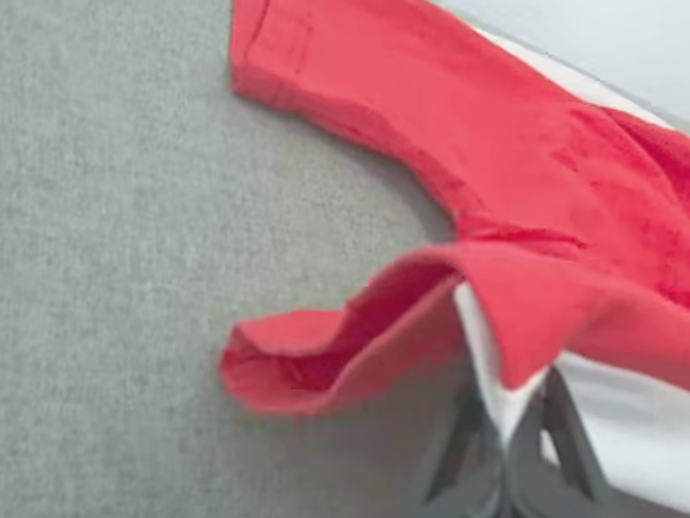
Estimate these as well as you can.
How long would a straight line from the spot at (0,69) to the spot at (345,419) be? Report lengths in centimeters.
13.2 centimeters
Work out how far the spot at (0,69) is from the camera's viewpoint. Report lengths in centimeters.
23.4 centimeters
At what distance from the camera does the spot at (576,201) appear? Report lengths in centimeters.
30.4 centimeters
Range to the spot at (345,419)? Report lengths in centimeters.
20.6 centimeters
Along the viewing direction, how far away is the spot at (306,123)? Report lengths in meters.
0.284 meters
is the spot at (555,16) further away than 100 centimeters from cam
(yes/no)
no
